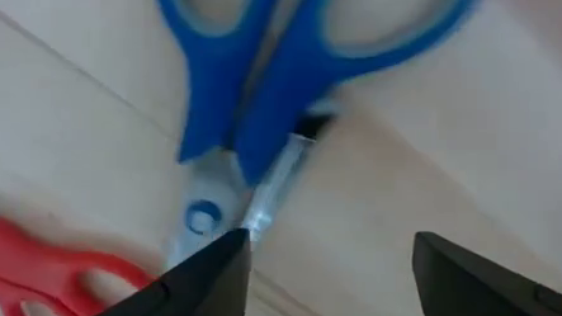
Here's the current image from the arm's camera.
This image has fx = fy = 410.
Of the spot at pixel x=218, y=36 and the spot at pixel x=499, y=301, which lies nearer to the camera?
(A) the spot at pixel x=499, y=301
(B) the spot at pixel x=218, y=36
A
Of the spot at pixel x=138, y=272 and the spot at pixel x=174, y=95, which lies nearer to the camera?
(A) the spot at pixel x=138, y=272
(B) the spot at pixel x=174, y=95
B
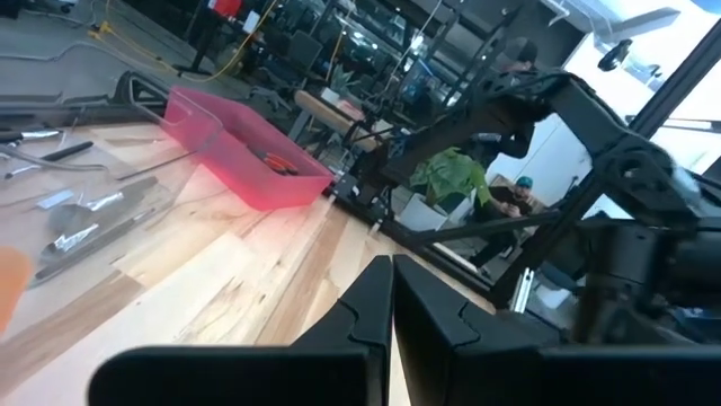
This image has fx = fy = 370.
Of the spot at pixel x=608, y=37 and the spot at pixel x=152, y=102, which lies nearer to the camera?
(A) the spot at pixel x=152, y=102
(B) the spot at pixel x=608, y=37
A
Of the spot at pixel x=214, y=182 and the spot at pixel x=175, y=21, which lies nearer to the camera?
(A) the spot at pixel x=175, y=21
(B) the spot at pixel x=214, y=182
B
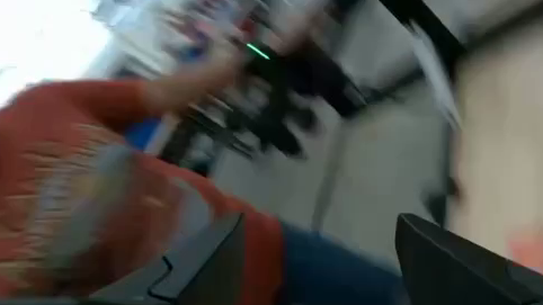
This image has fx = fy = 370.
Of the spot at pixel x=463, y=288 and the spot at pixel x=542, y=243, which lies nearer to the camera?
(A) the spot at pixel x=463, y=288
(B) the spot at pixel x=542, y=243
A
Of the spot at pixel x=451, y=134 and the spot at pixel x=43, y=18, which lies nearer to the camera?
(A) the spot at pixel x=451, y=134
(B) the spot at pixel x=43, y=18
A
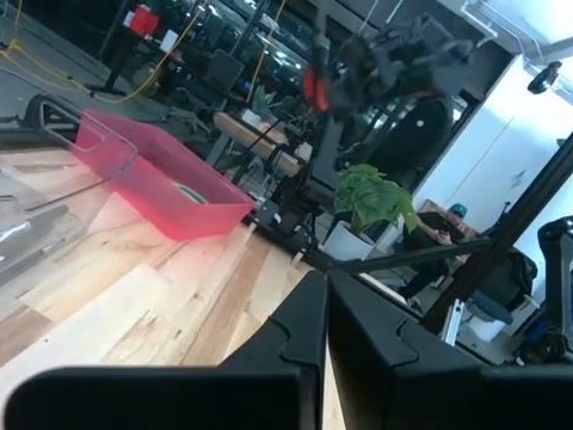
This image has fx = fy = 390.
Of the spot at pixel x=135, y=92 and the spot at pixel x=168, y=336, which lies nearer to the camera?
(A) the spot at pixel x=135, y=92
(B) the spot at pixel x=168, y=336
B
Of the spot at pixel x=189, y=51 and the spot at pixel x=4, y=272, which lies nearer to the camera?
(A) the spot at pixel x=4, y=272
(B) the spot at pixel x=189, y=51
A
